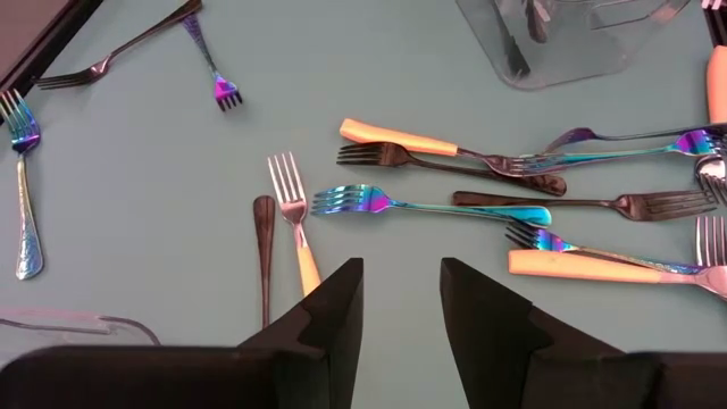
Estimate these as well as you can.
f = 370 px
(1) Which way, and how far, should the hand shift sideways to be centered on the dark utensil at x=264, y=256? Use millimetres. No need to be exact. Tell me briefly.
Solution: About 95 mm to the left, I think.
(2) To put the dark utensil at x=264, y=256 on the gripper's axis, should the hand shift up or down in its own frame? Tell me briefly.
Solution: Shift down.
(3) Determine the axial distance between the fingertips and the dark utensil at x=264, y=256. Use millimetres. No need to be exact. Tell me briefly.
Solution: The dark utensil at x=264, y=256: 174 mm.
